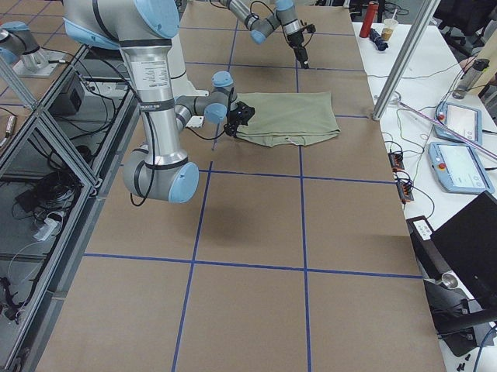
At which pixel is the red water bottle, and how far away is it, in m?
(371, 12), 1.943 m
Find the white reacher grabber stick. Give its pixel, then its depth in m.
(395, 101), 1.675 m
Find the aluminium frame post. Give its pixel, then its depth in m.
(427, 12), 1.016 m
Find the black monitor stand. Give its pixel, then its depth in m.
(460, 322), 0.897 m
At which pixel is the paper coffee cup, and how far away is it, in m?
(389, 24), 2.006 m
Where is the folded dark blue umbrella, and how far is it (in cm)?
(380, 44), 196.7 cm
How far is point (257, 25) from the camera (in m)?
1.428
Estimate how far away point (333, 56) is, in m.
1.781
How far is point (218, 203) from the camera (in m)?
1.160
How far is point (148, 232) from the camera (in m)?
1.086
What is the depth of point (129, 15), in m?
0.592
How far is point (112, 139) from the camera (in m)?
2.353
